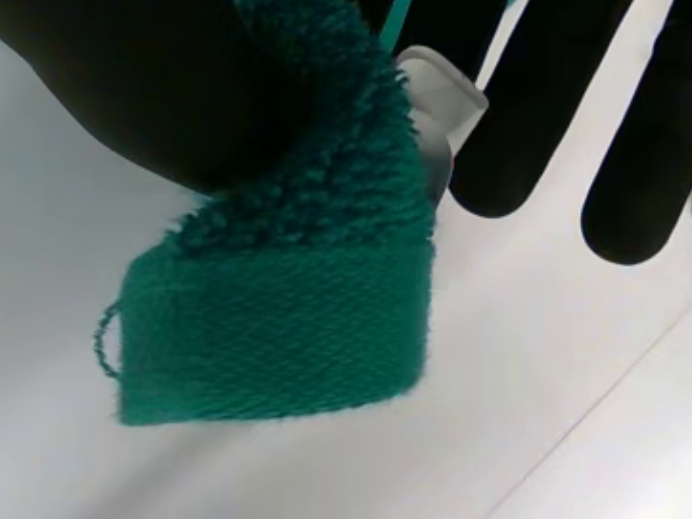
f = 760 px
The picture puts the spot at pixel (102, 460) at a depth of 23.7 cm.
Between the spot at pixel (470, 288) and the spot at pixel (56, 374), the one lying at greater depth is the spot at pixel (470, 288).
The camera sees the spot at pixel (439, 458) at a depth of 28.7 cm.
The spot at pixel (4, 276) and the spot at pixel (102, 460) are 6.3 cm apart.
